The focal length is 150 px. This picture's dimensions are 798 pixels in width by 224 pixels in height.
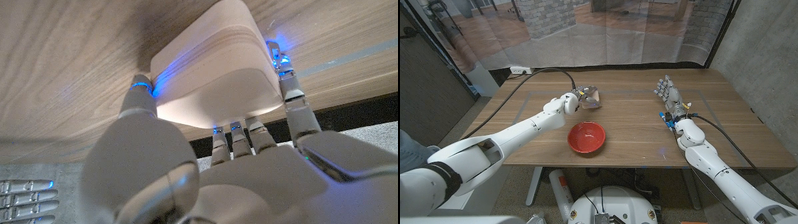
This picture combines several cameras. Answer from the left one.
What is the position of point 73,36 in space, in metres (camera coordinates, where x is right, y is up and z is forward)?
(-0.089, 0.049, 0.110)

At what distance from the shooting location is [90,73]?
14.9 centimetres

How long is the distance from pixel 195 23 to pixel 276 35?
0.241 ft

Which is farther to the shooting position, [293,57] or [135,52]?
[293,57]

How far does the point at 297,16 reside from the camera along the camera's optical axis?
113 mm

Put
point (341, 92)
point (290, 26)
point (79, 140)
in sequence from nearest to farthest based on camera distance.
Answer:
point (290, 26), point (341, 92), point (79, 140)

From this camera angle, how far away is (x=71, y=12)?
95 mm

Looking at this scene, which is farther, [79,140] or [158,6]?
[79,140]

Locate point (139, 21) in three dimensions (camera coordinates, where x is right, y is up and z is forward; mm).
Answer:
(-41, 57, 105)

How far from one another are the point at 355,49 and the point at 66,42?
0.877 feet

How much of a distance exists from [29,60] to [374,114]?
0.546 meters

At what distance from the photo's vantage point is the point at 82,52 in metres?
0.125

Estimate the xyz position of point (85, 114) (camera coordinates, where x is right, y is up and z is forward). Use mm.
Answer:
(-174, -4, 233)

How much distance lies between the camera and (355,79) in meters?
0.221

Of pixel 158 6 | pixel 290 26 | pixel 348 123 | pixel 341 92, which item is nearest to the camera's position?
pixel 158 6

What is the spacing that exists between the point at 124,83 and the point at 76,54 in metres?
0.049

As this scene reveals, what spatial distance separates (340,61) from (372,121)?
244 mm

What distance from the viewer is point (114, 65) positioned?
14.1 cm

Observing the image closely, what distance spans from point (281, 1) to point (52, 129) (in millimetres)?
381

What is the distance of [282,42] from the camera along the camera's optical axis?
0.135 m

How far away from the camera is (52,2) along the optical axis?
0.295 feet

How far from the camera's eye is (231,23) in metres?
0.084

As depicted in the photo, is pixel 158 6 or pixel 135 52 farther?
pixel 135 52
